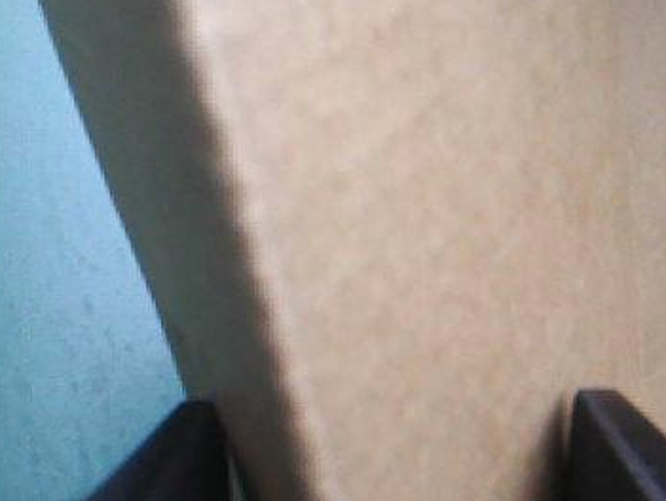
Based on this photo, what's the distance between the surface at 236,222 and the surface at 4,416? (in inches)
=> About 12.0 in.
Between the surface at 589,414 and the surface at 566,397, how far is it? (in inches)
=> About 0.8 in.
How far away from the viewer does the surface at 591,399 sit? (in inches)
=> About 4.4 in.
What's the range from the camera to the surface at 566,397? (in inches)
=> About 5.0 in.
